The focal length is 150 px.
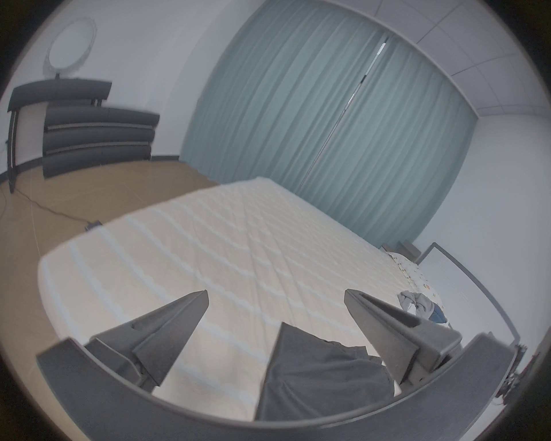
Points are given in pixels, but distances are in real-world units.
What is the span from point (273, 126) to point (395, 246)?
2.148 meters

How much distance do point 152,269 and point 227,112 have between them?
1.844m

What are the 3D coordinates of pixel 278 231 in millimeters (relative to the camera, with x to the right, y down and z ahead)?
(17, 43, 595)

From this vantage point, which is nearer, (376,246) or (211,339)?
(211,339)

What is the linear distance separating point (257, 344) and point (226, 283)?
0.444 feet

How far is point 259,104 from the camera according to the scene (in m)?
1.353

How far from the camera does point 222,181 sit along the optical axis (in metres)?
1.771

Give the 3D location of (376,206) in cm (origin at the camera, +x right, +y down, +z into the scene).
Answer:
(117.2, -16.8, 149.2)

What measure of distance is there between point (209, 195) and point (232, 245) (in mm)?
268

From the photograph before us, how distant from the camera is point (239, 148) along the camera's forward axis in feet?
5.204

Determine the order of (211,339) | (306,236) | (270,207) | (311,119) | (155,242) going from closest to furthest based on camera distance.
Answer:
(211,339) → (155,242) → (306,236) → (270,207) → (311,119)

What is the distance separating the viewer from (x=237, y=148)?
1.593 m

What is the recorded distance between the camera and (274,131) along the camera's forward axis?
1.447 m

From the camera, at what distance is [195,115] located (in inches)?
59.85

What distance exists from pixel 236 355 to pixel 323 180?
1606 mm

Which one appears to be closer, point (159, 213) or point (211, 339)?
point (211, 339)

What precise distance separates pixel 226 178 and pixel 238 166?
8.60 inches

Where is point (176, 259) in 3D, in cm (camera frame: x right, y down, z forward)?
(-20.1, 7.9, 26.8)

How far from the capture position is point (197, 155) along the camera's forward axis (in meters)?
1.721

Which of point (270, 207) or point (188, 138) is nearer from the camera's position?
point (270, 207)

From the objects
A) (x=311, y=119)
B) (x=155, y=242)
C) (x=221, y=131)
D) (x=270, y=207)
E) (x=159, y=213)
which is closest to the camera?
(x=155, y=242)

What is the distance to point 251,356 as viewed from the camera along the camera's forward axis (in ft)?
0.619

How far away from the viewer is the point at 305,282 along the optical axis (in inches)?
16.34
